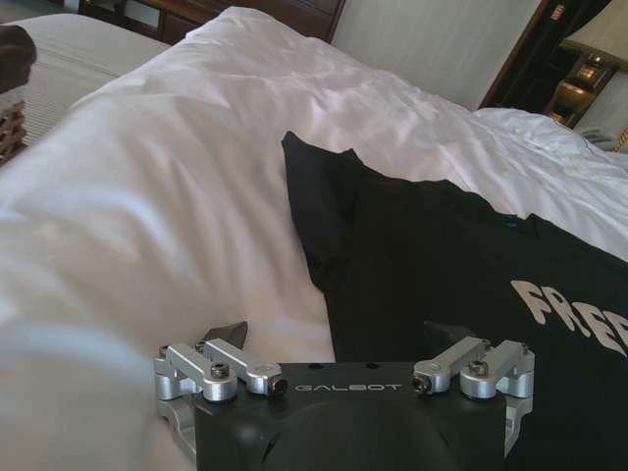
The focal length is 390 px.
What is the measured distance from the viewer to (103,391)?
123mm

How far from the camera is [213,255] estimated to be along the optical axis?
7.90 inches

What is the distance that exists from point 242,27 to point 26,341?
3.035 ft

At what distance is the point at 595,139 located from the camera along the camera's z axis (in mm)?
2003

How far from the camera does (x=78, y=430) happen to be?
4.39 inches

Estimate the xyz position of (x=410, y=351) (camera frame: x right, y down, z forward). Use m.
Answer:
(0.054, 0.063, 0.219)

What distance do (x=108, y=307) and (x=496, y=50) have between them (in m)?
3.87

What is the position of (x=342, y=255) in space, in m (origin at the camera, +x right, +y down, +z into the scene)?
(0.019, 0.010, 0.268)

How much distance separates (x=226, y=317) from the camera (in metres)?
0.18

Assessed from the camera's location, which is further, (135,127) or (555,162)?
(555,162)

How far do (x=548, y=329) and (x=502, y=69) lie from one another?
3.65 meters

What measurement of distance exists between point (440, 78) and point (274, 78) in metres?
3.15

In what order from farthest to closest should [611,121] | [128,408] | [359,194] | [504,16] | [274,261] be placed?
[504,16], [611,121], [359,194], [274,261], [128,408]

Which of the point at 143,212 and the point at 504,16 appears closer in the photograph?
the point at 143,212

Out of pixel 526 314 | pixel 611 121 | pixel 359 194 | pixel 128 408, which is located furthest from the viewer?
pixel 611 121

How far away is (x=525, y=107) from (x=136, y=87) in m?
3.70

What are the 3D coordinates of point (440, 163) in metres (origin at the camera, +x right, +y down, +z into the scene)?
(0.195, -0.121, 0.607)

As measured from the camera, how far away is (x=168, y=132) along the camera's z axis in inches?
10.84

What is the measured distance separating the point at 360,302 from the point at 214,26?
30.08 inches

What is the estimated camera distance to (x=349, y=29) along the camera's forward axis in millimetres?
3086

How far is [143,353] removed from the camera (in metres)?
0.14

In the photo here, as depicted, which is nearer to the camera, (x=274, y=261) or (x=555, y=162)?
(x=274, y=261)

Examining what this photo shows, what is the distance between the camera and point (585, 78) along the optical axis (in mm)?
2173
